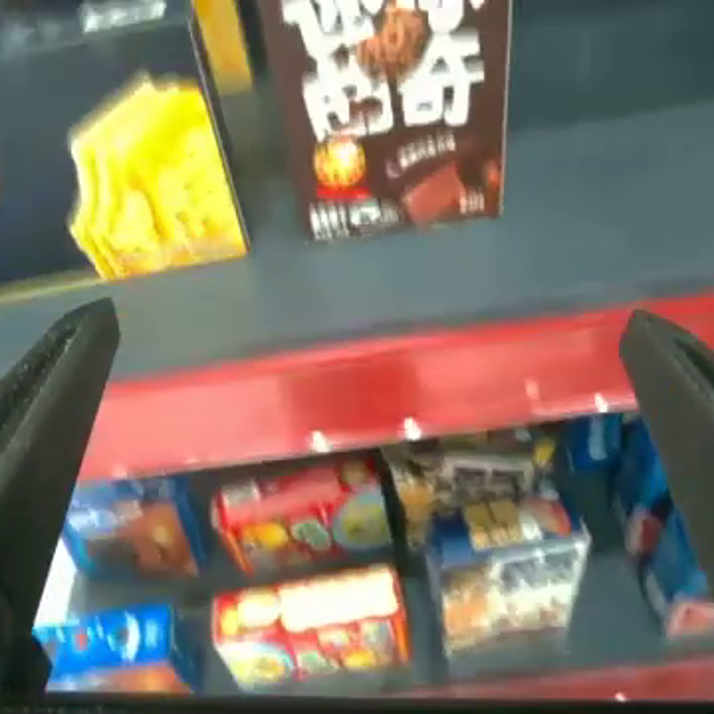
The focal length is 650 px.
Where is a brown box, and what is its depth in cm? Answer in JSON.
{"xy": [389, 66], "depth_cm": 23.9}
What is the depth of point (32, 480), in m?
0.091
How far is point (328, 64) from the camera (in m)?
0.237
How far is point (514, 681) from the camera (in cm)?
53.1
